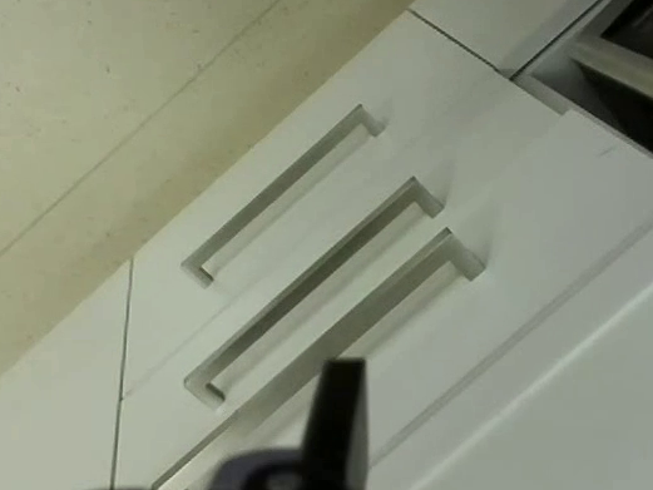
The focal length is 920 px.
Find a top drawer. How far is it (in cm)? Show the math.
Pixel: (412, 72)
Edges: (130, 318), (453, 42)
Span in the image = √((453 − 130)² + (318 − 42)²) = 425 px
Actual span ≈ 45.7 cm
Distance = focal length × actual span / span in the image = 920 × 45.7 / 425 = 98.9 cm
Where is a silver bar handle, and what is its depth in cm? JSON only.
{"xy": [446, 250], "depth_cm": 53.0}
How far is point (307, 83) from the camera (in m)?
1.255
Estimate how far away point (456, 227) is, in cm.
60.2
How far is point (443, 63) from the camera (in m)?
0.931
